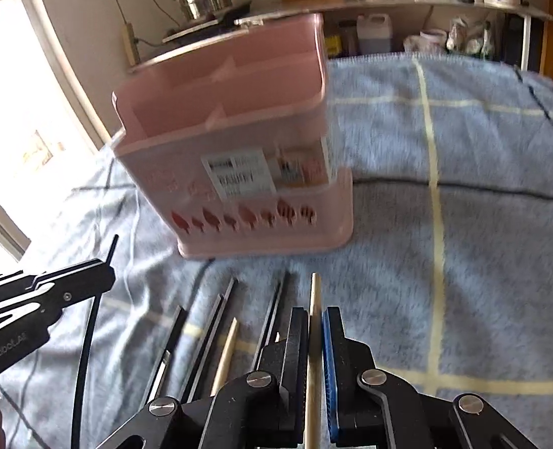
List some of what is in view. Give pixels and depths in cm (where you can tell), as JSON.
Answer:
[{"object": "blue checked cloth", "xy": [491, 254], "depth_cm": 17.0}, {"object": "light wooden chopstick", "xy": [311, 406]}]

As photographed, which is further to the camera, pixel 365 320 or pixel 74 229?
pixel 74 229

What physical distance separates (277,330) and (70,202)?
414mm

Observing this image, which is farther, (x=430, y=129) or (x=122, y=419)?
(x=430, y=129)

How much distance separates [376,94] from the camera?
35.2cm

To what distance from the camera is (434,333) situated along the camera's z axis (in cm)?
15.2

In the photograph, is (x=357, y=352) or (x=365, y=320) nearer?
(x=357, y=352)

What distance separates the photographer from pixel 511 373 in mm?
118

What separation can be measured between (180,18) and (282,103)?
181.7 centimetres

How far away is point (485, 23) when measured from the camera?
0.914 meters

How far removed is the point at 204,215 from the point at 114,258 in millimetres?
134

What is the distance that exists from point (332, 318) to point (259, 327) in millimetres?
95

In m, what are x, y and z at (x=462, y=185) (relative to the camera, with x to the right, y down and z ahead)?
(0.147, -0.033, 0.217)

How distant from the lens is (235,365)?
179 millimetres

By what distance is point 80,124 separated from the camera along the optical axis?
48.69 inches

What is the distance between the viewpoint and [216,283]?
0.224 metres

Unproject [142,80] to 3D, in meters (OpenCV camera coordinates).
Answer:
(-0.110, -0.116, 0.216)

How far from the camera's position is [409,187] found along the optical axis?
0.233 m
